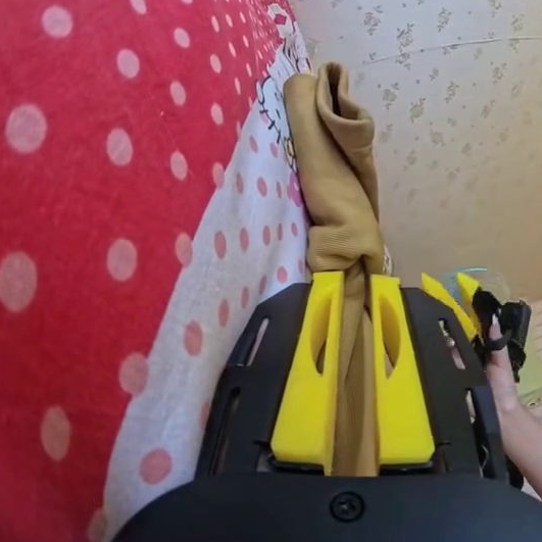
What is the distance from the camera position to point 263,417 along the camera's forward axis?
71 mm

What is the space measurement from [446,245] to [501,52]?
1070 mm

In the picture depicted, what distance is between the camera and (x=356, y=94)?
892mm

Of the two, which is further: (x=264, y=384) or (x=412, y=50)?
(x=412, y=50)

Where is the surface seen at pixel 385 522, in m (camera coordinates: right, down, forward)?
(0.017, 0.047, 0.038)

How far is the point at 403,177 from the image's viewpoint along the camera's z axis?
3.724 ft

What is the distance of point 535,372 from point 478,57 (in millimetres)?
2146

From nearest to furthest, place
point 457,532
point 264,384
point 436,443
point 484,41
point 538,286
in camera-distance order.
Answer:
point 457,532, point 436,443, point 264,384, point 484,41, point 538,286

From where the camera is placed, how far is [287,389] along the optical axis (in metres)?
0.077

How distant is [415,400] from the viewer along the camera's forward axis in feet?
0.212

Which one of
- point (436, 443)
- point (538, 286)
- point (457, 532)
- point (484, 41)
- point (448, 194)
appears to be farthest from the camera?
point (538, 286)

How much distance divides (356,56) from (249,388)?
1.079 metres

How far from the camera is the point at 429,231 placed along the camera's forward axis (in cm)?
135.5

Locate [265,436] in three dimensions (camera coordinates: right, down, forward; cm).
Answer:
(-0.3, 4.1, 6.6)

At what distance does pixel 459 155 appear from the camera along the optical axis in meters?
1.020

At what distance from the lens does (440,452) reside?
5.2 cm

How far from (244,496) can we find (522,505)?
58 millimetres

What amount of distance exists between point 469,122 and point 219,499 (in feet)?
4.401

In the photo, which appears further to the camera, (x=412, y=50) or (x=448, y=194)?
(x=448, y=194)

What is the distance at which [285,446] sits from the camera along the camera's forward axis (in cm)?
6.3

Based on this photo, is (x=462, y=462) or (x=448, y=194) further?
(x=448, y=194)

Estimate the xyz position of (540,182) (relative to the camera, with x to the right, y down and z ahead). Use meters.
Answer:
(1.380, -0.515, 1.022)
